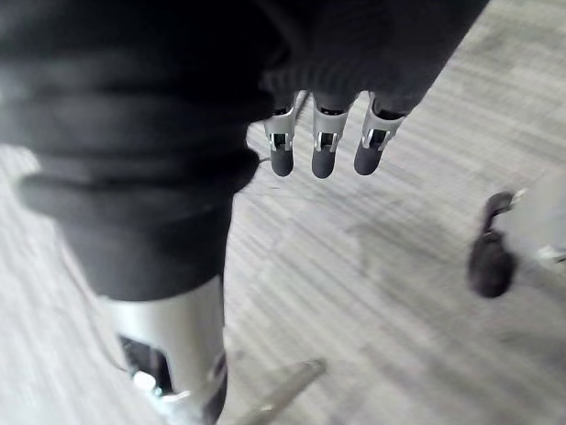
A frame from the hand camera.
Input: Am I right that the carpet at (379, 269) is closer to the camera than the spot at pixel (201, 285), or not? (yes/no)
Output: no
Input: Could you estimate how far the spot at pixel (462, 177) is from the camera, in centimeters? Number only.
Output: 52.6
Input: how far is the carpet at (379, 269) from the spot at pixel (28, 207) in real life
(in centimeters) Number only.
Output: 57.4
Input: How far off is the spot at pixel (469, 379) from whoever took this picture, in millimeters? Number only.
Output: 474
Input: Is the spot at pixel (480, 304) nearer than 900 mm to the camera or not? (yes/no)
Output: yes
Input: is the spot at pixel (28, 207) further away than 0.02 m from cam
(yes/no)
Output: yes
